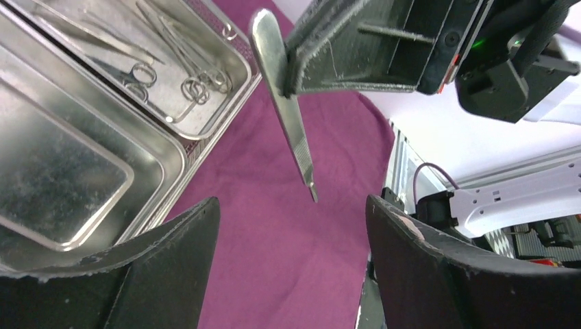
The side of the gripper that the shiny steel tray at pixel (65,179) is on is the left.
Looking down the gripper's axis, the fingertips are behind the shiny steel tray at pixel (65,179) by 3.0 inches.
